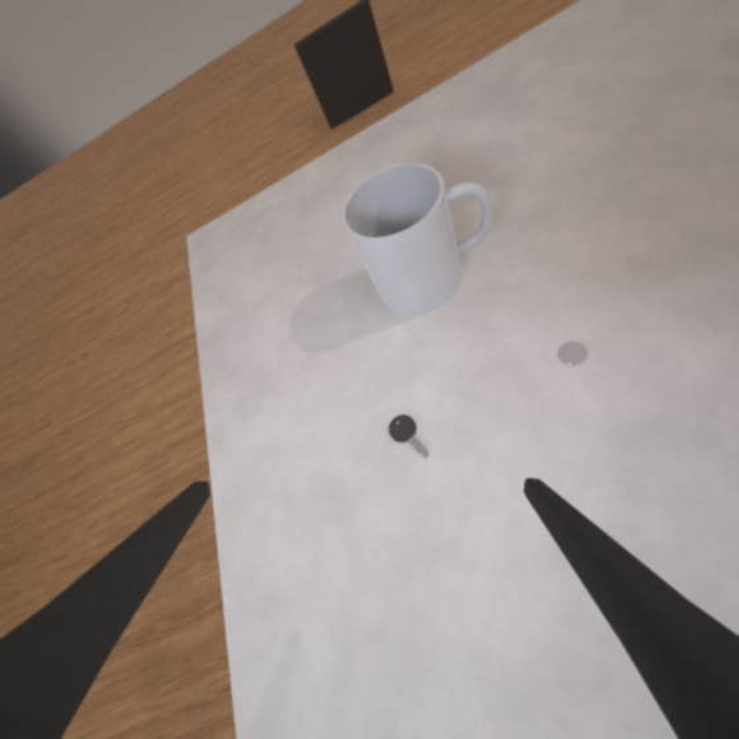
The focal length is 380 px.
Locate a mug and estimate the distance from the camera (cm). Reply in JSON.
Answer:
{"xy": [421, 251], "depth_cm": 30.5}

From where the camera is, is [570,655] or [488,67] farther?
[488,67]

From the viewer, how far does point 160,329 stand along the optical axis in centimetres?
189.1

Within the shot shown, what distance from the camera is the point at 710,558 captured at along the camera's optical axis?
0.221 meters

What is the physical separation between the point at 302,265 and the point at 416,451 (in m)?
0.276

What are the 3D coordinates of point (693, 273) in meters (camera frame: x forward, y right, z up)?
(0.299, 0.254, 0.075)

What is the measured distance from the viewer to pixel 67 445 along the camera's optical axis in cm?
172.8

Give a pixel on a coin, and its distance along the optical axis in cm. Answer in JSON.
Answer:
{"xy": [573, 353], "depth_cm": 30.1}

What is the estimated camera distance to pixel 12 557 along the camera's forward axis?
1529 millimetres

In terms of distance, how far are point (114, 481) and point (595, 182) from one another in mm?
1813

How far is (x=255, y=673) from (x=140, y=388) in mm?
1751

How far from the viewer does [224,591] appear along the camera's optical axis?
312 millimetres

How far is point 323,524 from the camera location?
0.309m

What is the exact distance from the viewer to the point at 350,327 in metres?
0.395

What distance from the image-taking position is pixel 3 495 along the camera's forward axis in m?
1.723

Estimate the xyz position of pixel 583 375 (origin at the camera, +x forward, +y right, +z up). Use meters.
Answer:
(0.292, 0.164, -0.005)

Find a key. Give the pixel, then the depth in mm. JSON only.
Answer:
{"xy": [407, 433], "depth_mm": 317}

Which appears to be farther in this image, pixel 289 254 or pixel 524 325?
pixel 289 254

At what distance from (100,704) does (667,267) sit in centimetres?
171.0

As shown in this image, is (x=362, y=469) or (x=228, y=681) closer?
(x=362, y=469)
